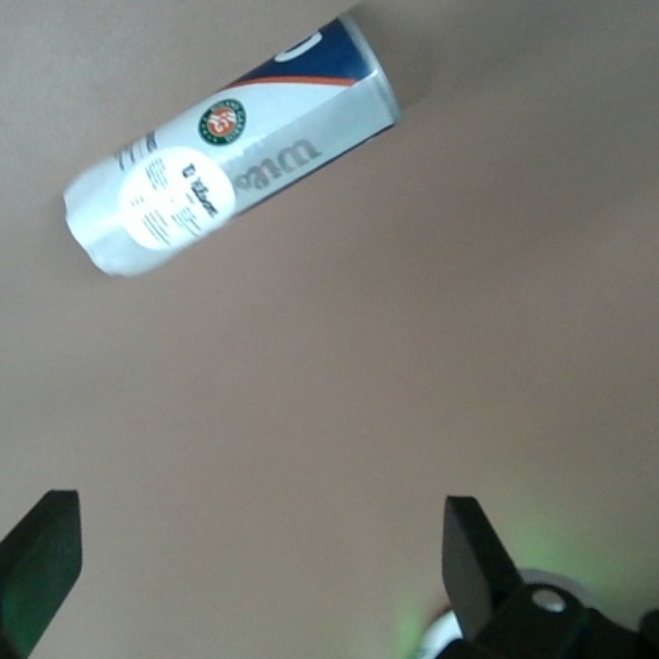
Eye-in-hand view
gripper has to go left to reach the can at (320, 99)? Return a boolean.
false
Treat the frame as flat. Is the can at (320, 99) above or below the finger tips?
above
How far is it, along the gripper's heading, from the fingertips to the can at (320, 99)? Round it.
20 cm
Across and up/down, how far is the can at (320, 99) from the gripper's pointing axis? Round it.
right 2 cm, up 16 cm
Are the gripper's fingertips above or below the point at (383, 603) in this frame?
above
